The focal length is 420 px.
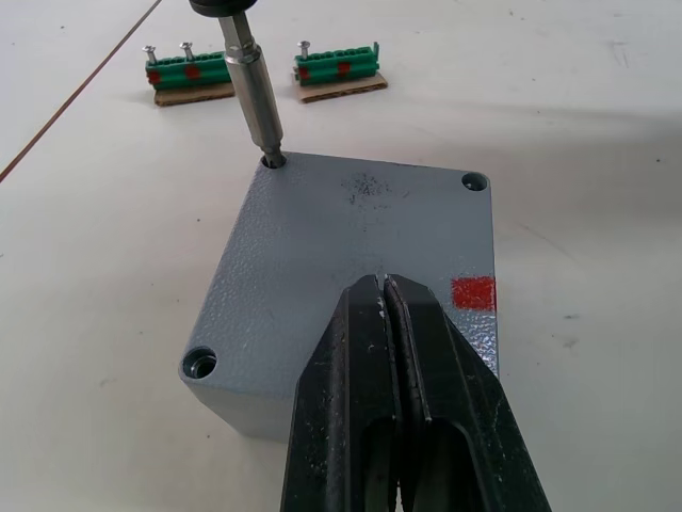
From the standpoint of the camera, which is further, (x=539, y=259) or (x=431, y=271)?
(x=539, y=259)

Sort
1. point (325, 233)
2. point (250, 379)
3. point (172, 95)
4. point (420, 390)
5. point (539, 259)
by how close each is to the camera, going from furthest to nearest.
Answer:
point (172, 95) → point (539, 259) → point (325, 233) → point (250, 379) → point (420, 390)

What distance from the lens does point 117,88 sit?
0.811 ft

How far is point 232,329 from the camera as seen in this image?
0.102m

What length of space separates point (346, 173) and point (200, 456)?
0.102m

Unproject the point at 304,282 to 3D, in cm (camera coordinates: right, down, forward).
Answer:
(-1.0, 0.7, 10.9)

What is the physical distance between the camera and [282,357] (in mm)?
97

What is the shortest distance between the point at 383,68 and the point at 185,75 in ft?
0.377

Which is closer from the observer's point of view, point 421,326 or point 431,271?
point 421,326

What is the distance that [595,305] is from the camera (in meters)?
0.167

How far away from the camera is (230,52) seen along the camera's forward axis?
0.343 feet

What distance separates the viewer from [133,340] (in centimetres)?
15.9

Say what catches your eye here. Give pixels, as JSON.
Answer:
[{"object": "box", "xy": [352, 278]}]

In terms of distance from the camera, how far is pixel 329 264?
11.2 cm

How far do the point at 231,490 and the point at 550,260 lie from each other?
0.149 m

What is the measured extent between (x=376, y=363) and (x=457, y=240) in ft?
0.202

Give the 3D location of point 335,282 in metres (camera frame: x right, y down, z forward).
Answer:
(-0.002, 0.007, 0.109)

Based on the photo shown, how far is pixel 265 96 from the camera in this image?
4.53 inches
